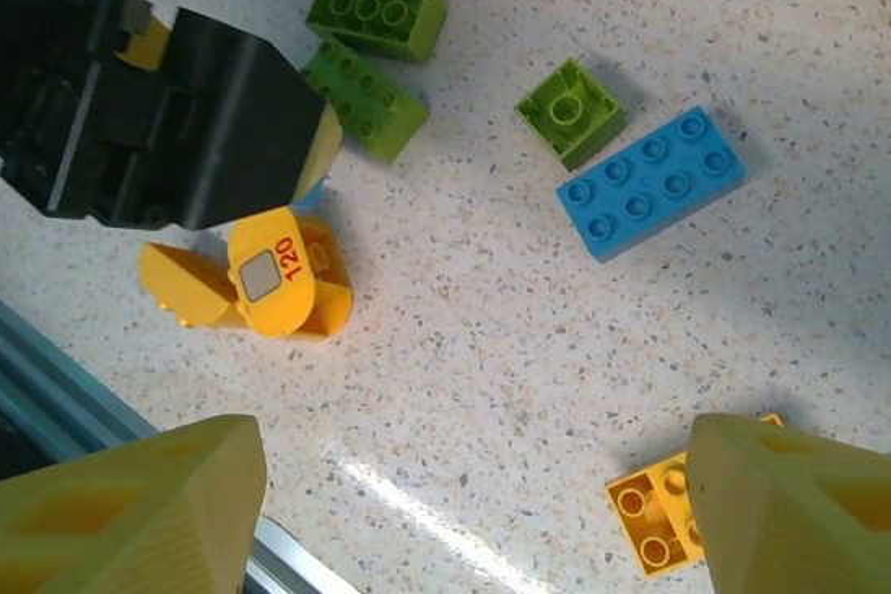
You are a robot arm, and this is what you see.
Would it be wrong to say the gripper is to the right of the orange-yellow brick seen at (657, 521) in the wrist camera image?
Yes.
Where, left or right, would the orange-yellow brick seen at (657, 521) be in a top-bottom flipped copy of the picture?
Right.
